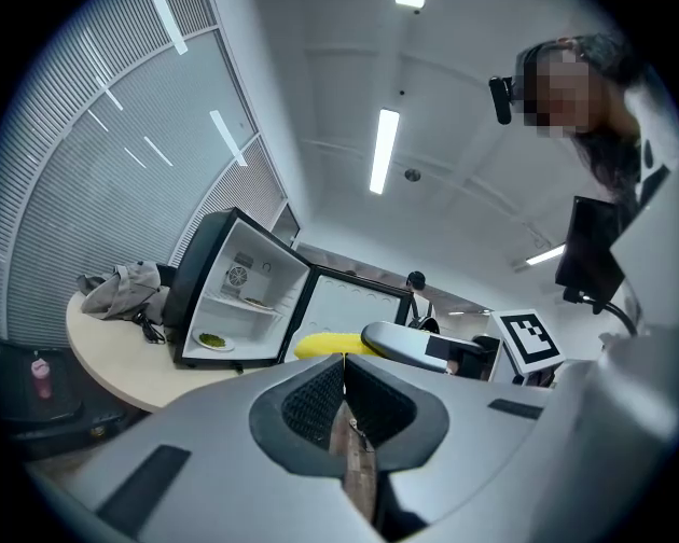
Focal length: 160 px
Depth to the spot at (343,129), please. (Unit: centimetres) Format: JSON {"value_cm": 184.5}
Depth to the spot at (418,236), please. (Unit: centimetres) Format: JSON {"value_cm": 292.8}
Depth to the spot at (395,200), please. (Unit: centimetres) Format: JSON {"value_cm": 267.0}
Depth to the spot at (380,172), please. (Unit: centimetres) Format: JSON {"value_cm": 188.3}
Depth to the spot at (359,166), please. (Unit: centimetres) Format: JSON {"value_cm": 230.7}
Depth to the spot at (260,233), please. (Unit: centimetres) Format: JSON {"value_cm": 47.2}
